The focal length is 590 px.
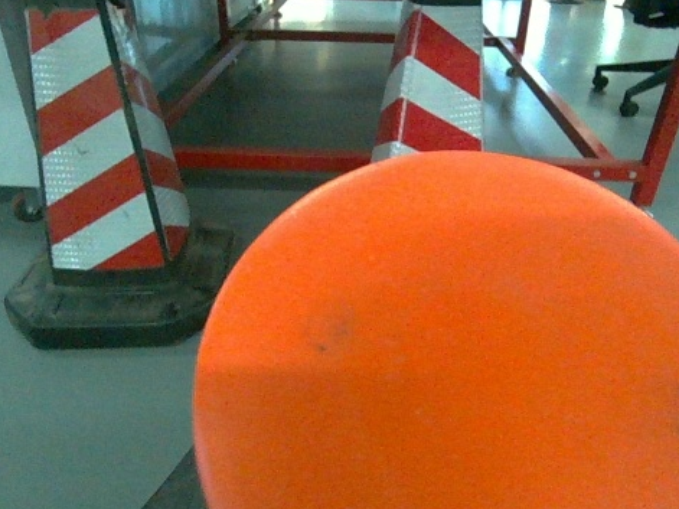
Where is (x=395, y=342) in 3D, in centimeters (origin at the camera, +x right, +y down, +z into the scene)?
(0.7, 1.1, 7.3)

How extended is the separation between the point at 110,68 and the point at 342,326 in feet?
2.87

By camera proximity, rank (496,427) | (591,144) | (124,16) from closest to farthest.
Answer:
(496,427)
(124,16)
(591,144)

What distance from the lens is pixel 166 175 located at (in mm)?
983

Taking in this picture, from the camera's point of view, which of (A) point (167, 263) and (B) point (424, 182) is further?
(A) point (167, 263)

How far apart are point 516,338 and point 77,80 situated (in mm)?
902

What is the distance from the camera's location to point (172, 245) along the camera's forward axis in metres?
0.99

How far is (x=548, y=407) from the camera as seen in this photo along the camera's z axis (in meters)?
0.07

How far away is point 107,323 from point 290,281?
93.1 cm

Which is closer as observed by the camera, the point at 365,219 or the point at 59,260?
the point at 365,219

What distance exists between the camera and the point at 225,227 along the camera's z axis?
3.880ft

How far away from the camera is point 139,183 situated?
2.990ft

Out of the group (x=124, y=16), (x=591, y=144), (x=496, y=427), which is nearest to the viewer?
(x=496, y=427)

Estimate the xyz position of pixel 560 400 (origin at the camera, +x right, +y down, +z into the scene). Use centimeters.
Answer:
(2.7, 1.8, 6.9)

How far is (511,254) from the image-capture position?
0.07m

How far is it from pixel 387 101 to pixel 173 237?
1.402ft

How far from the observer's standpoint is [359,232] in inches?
3.15

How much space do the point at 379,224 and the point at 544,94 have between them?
1853 millimetres

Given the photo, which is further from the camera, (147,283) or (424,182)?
(147,283)

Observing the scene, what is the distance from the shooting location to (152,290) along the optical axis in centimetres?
98.1

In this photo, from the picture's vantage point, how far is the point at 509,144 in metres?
1.73

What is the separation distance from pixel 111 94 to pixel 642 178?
1.09 m

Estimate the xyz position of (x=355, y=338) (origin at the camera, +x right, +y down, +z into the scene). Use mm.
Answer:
(2, 11, 75)
